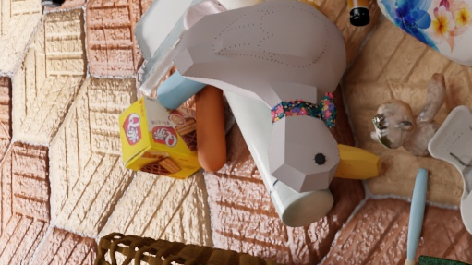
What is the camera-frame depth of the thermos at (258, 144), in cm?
102.6
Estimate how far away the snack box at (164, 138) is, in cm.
115.6
